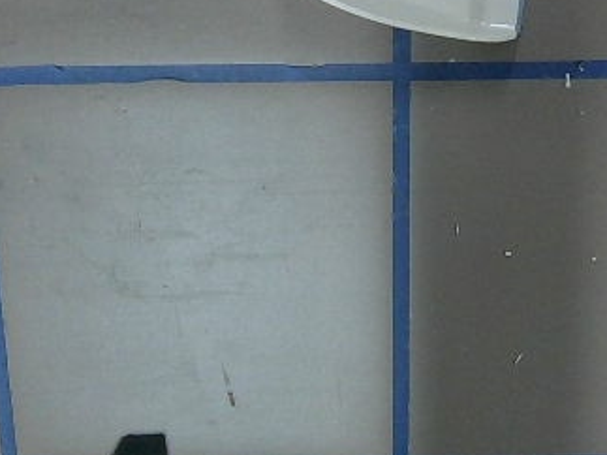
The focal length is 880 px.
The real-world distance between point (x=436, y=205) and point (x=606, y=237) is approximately 3.9 inches.
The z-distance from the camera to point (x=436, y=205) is 19.6 inches.
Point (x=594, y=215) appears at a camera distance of 19.4 inches.
